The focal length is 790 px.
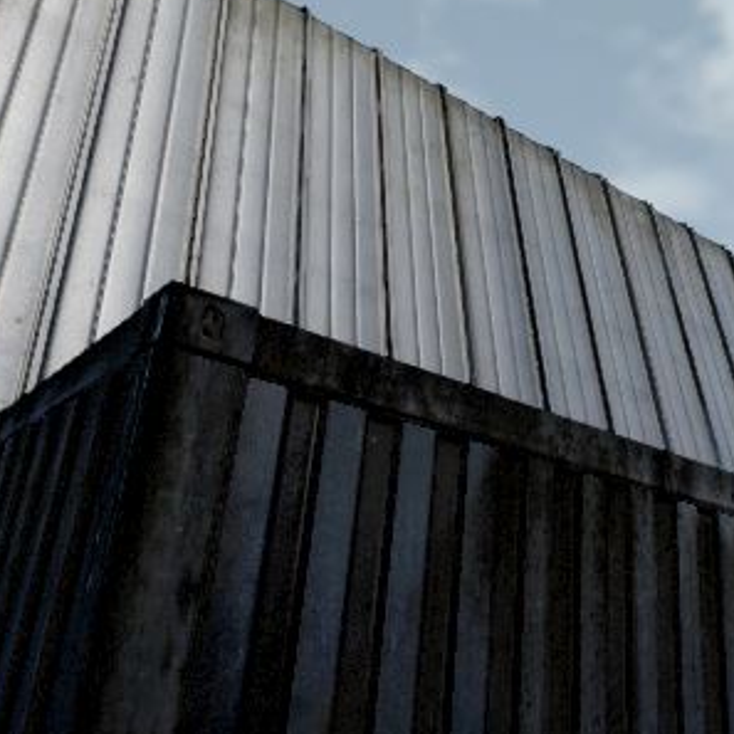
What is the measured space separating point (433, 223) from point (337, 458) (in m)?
10.1

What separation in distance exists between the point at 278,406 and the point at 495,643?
1.14m

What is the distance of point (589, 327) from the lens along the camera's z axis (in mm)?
13592

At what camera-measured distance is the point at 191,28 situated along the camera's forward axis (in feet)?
35.6

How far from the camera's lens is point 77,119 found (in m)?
9.04

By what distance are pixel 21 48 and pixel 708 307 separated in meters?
13.9

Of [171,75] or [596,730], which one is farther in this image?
[171,75]

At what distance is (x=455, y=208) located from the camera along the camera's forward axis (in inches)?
498

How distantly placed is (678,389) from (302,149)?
27.0ft

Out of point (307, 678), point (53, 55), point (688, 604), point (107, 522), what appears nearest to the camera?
point (107, 522)

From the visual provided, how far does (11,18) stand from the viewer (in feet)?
29.8

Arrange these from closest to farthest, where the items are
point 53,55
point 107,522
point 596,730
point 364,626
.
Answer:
point 107,522 < point 364,626 < point 596,730 < point 53,55

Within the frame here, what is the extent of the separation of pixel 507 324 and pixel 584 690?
9.64 meters

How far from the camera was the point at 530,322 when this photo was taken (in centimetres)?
1269

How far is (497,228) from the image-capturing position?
13281 millimetres

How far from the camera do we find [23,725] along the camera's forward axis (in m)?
2.31

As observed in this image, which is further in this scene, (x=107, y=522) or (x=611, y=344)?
(x=611, y=344)

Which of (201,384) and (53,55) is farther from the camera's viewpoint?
(53,55)

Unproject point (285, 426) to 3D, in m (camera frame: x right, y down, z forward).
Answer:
(-0.25, 0.18, 2.46)

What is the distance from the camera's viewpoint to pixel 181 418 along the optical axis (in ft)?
7.24

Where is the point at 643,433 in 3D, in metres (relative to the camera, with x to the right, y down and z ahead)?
(4.59, 1.07, 13.26)

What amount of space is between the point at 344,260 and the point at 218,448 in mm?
8645

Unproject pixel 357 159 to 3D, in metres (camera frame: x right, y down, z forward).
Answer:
(-0.15, -3.17, 11.81)
